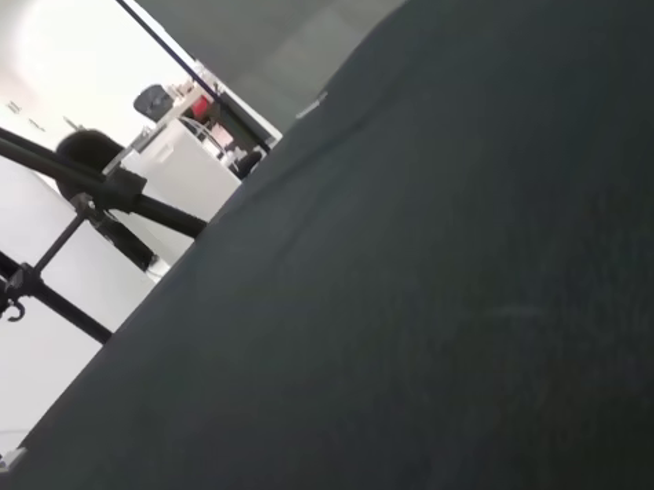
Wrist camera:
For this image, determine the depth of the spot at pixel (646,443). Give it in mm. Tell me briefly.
Along the camera's viewing axis, the spot at pixel (646,443) is 154 mm out.
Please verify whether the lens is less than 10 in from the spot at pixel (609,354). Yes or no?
Yes
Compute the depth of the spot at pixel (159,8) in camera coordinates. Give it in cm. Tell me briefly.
The estimated depth of the spot at pixel (159,8) from the camera is 242.4 cm.
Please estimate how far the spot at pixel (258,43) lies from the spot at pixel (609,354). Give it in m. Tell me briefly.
The distance from the spot at pixel (258,43) to the spot at pixel (609,354) is 2.256 m.
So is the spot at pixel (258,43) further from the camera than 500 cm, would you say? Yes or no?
No
